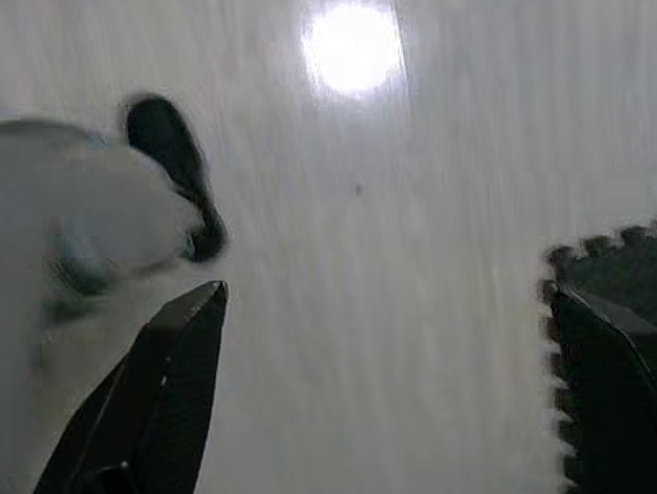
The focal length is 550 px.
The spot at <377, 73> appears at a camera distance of 61.7cm.
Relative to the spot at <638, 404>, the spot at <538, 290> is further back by 61.5cm.
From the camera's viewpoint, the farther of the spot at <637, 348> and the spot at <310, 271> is the spot at <310, 271>.
